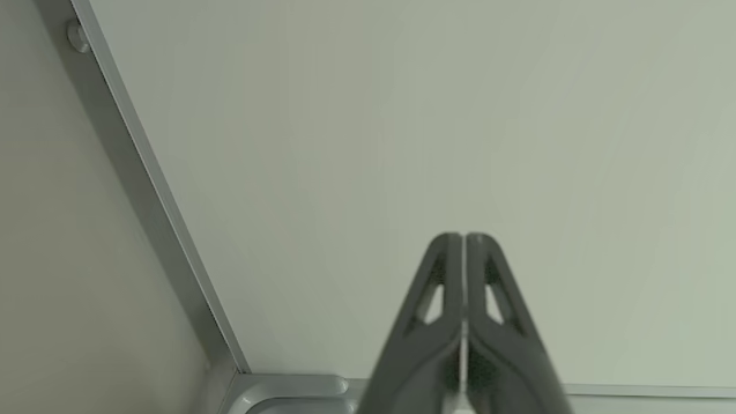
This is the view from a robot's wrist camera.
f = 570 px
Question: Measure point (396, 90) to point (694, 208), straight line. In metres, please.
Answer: About 0.371 metres

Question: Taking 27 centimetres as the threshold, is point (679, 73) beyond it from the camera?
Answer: Yes

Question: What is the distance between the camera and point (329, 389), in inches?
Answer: About 36.9 inches

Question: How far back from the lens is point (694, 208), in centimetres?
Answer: About 61.1 centimetres

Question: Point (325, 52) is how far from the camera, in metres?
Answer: About 0.603 metres

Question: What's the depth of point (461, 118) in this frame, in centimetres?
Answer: About 61.3 centimetres

